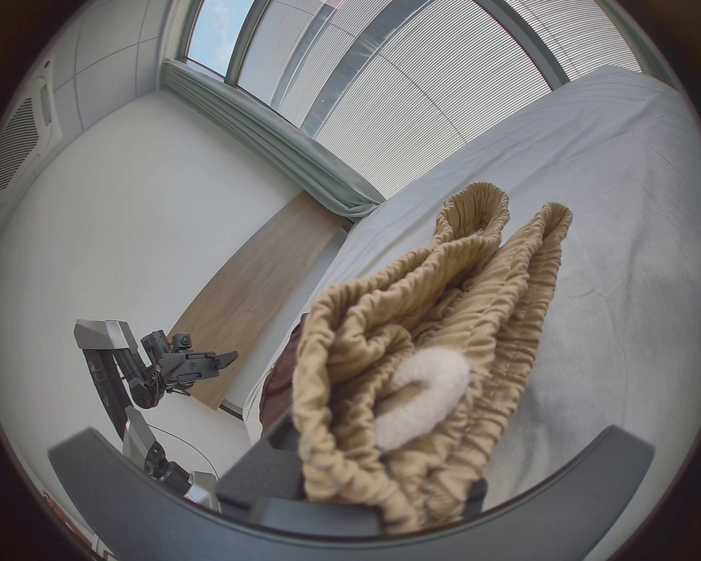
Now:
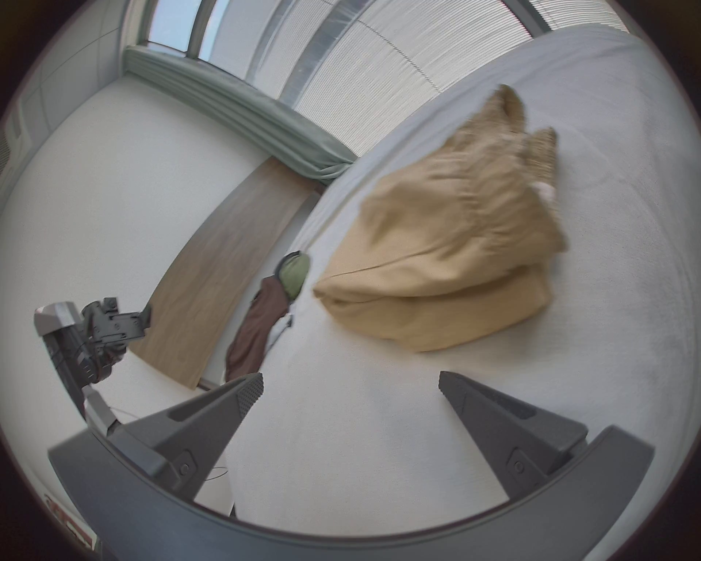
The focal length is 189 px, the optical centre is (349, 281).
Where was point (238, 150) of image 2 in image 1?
[272, 182]
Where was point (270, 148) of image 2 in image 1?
[302, 184]
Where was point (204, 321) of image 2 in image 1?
[233, 345]
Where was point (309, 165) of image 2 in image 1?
[339, 204]
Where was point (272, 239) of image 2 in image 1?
[301, 271]
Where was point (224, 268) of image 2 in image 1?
[256, 296]
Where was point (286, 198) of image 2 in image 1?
[316, 233]
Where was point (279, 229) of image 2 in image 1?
[309, 262]
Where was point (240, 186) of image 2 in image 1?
[274, 218]
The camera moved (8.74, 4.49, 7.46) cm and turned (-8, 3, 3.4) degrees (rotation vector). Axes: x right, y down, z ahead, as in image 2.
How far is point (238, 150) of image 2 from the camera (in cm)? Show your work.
Match in image 1: (272, 182)
Lens distortion: too large to triangulate
Estimated depth ≈ 102.4 cm
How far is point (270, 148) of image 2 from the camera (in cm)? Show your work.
Match in image 1: (302, 184)
Lens distortion: too large to triangulate
Estimated depth ≈ 105.1 cm
